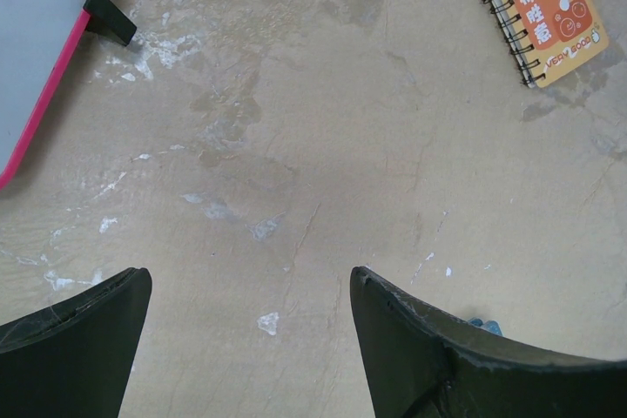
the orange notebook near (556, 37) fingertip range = 32.1 cm
